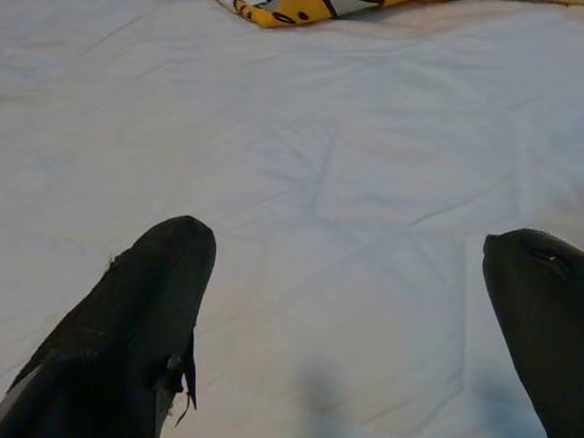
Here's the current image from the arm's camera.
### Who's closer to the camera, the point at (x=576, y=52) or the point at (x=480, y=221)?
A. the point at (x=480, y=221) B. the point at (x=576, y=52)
A

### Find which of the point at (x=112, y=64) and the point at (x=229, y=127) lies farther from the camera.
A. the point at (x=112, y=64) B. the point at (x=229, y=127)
A

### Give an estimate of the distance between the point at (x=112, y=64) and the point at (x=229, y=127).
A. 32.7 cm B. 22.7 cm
B

